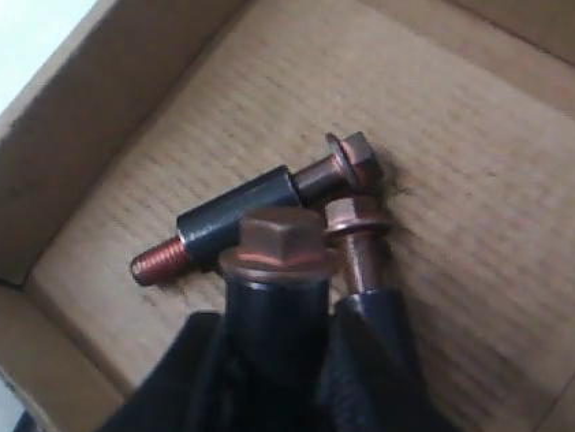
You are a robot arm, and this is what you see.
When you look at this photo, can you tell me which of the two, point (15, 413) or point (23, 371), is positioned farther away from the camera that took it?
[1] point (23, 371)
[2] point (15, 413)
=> 2
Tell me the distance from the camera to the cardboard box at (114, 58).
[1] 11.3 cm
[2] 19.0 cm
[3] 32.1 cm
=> 2
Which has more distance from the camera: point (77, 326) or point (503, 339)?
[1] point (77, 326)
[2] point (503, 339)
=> 1
